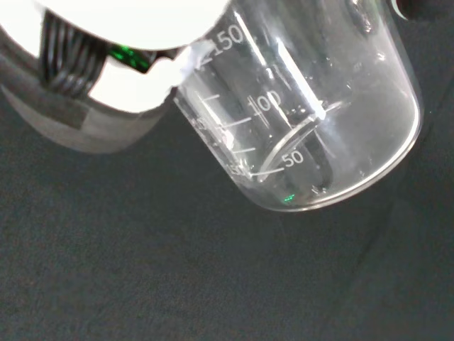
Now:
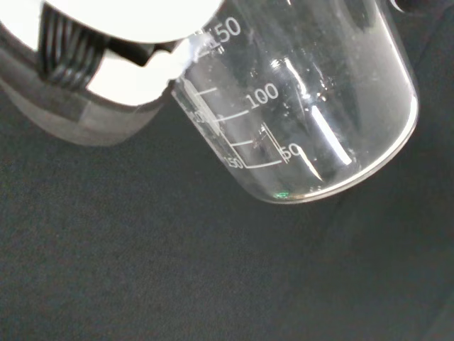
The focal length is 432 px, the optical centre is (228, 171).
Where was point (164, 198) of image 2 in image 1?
[155, 243]
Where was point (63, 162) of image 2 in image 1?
[40, 199]
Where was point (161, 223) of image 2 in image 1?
[151, 272]
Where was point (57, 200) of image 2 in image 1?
[32, 242]
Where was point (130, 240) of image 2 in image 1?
[114, 291]
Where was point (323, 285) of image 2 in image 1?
out of view
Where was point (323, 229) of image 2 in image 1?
[345, 285]
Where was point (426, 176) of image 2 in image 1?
out of view
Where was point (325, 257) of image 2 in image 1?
[350, 320]
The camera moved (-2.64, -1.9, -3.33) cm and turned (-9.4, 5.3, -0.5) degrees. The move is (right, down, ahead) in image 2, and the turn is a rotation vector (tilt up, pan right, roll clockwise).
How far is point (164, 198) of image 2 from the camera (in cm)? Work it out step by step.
In image 1: (155, 243)
Lens distortion: small
Without the rotation = (155, 243) rotated by (9.4, -5.3, 0.5) degrees = (114, 171)
Parallax in x = 114 − 164 = -50 px
Pixels from centre = 114 − 228 = -114 px
Depth = (focal length × move right − pixels from centre × move ahead) / parallax = (432 × (-2.64) − (-114) × (-3.33)) / (-50) = (-1140.48 − 379.62) / (-50) = -1520.1 / (-50) = 30.4 cm
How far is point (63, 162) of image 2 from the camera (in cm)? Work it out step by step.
In image 1: (40, 199)
Lens distortion: small
Without the rotation = (40, 199) rotated by (9.4, -5.3, 0.5) degrees = (-10, 126)
Parallax in x = -10 − 63 = -73 px
Pixels from centre = -10 − 228 = -238 px
Depth = (focal length × move right − pixels from centre × move ahead) / parallax = (432 × (-2.64) − (-238) × (-3.33)) / (-73) = (-1140.48 − 792.54) / (-73) = -1933.02 / (-73) = 26.5 cm
